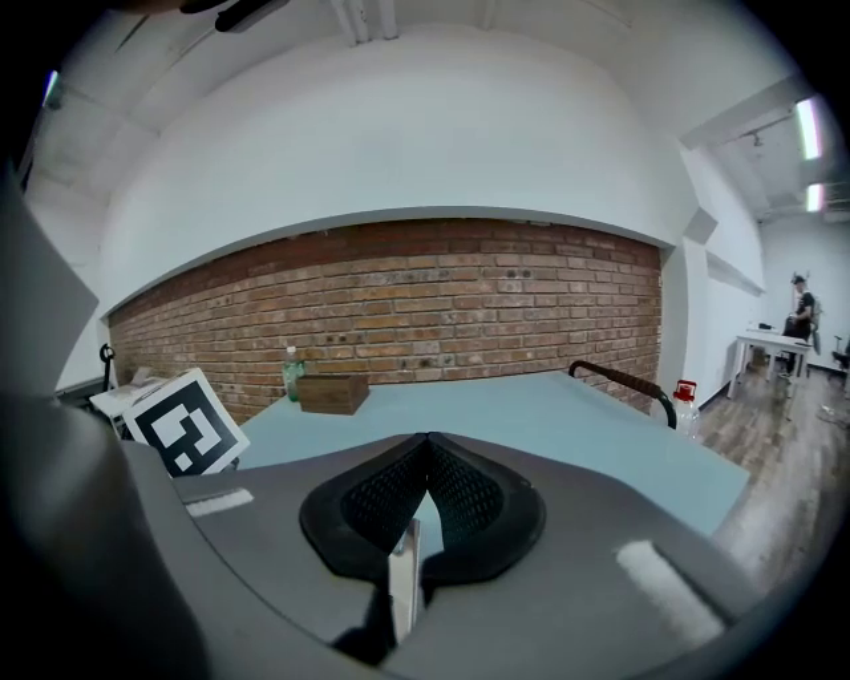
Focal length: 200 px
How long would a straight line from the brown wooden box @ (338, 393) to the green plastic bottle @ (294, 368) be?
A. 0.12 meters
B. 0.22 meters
B.
